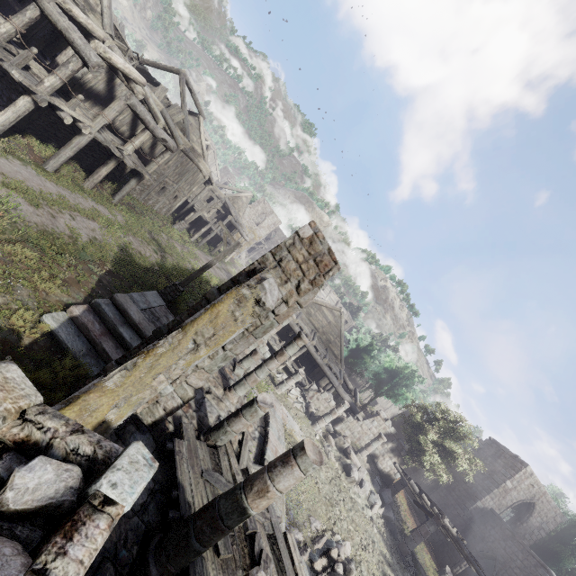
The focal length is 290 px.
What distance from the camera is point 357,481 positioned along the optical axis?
1711 centimetres

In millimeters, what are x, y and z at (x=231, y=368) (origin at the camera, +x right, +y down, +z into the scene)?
(-2837, 4062, 14523)

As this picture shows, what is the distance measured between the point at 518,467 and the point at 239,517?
30.0 metres

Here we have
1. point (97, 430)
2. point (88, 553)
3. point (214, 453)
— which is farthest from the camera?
point (214, 453)

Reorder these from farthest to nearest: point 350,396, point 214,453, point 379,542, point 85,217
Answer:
point 350,396
point 379,542
point 85,217
point 214,453

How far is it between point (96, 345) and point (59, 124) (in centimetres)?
1191

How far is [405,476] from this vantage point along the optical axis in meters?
19.0

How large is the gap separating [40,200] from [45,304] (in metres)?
4.31

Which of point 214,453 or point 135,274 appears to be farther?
point 135,274

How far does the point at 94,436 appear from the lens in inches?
90.3

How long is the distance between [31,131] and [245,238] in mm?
30121

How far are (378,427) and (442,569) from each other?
10194mm

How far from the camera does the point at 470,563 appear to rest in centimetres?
1695

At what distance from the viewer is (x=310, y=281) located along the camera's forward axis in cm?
659

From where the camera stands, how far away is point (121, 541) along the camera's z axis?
4664mm

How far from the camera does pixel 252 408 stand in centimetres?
816

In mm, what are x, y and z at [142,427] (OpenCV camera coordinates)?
(-3377, 3231, 6691)

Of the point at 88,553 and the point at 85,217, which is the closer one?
the point at 88,553

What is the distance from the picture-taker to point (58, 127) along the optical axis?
13.6 meters

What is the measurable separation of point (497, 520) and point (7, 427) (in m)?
32.9

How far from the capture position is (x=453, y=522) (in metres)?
23.8

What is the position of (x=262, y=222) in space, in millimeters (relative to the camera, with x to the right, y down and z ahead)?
(-4804, -12220, 53938)

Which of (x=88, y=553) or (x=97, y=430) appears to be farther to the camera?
(x=97, y=430)
